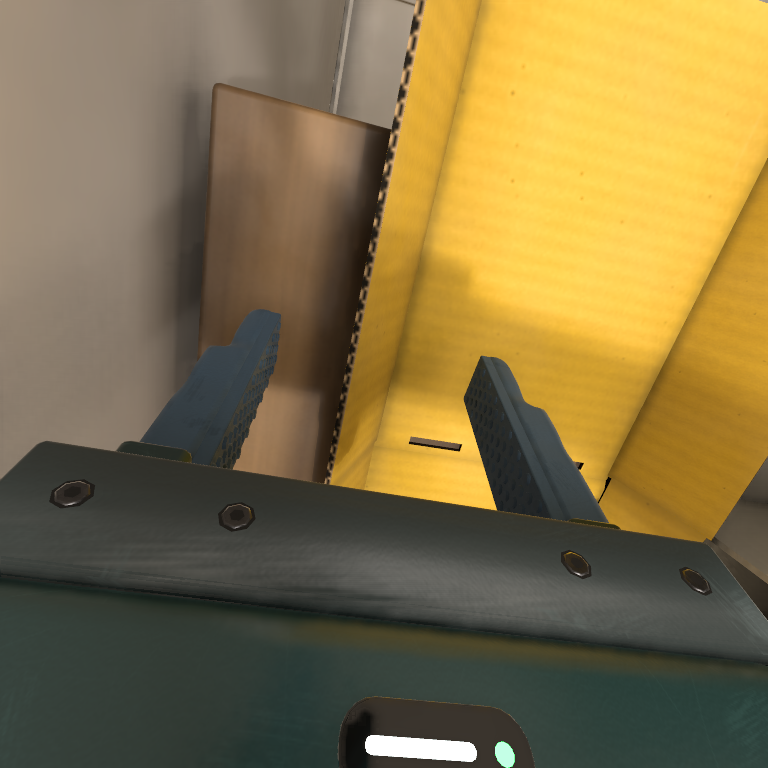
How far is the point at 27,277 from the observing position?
95 millimetres

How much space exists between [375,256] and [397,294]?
35 millimetres

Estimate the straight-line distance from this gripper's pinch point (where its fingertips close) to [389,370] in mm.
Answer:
42

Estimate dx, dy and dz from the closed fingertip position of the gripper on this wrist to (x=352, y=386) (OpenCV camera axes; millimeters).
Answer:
(-9, 10, 2)

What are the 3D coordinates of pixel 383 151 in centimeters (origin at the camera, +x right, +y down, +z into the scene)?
(0.0, -9.2, 16.7)

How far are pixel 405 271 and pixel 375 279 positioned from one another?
3.1 cm

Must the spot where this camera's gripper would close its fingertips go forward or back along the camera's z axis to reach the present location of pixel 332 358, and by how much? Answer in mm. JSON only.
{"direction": "forward", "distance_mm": 48}

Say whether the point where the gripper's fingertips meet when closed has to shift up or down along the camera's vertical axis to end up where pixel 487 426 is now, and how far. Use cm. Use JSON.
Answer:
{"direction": "down", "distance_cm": 2.2}

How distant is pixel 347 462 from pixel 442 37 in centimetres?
15.1

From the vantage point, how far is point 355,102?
80.0cm

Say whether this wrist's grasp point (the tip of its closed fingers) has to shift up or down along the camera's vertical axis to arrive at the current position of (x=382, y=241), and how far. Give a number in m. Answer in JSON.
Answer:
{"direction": "up", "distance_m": 0.036}

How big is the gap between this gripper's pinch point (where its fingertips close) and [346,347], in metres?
0.049

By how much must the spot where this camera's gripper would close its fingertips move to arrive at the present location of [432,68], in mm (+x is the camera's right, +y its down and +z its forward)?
(17, -86, -26)

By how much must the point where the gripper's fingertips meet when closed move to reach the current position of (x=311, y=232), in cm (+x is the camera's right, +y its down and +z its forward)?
(-2.8, -5.4, 2.5)

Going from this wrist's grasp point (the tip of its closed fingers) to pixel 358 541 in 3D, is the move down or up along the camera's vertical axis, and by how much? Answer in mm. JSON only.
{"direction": "down", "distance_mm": 31}

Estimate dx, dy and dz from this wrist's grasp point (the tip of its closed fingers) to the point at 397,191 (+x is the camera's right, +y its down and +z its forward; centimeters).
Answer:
(0.6, -5.1, -1.9)

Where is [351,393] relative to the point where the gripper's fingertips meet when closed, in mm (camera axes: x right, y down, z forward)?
(-10, 13, 4)

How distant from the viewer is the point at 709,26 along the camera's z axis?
15.5 centimetres

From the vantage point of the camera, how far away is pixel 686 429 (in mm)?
204

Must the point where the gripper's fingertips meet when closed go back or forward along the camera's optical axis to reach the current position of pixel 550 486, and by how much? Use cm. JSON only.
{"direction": "back", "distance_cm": 5.3}
